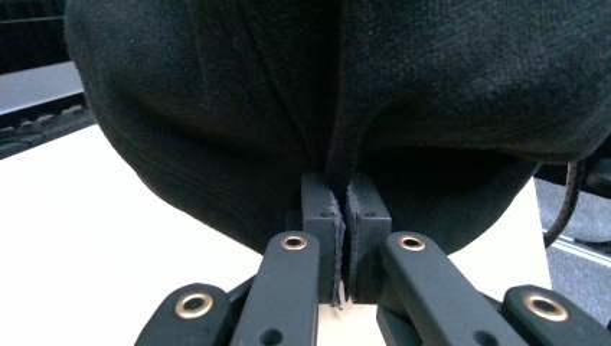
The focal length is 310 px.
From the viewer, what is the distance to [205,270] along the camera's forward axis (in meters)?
0.27

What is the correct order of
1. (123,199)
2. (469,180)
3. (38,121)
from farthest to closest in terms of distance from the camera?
(38,121) > (123,199) > (469,180)

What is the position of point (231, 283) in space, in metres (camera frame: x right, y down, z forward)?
(-0.062, 0.095, 0.266)

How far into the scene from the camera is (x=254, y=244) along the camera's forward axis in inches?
5.66

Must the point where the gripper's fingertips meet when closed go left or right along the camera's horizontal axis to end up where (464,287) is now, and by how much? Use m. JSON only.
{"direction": "right", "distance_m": 0.019}

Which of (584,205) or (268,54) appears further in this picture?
(584,205)

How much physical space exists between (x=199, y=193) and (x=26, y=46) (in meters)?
1.92

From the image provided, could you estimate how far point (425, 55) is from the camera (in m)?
0.07

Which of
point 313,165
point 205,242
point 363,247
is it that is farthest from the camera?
point 205,242

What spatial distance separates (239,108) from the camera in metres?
0.12

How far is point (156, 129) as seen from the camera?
13.0 cm

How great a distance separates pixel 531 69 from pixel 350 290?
8.2 centimetres

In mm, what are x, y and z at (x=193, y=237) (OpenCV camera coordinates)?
(-108, 63, 305)

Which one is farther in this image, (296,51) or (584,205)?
(584,205)

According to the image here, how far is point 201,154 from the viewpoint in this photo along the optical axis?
120 mm

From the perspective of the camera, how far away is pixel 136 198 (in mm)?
344

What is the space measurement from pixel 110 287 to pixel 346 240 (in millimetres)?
249

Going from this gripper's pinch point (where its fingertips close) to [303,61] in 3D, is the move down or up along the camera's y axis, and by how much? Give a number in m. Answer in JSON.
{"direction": "up", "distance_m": 0.036}

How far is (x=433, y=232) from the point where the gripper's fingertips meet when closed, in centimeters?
5.5

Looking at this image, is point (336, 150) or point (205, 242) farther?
point (205, 242)

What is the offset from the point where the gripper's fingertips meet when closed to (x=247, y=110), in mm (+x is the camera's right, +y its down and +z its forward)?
(-31, -29, 2)

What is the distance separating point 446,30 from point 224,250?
270mm

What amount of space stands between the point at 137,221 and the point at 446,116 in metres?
0.31

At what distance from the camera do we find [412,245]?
0.07m

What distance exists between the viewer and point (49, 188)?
13.63 inches

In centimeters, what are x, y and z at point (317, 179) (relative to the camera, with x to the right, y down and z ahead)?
(0.4, 0.2, 9.8)

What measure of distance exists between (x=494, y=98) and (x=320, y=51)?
5.5 cm
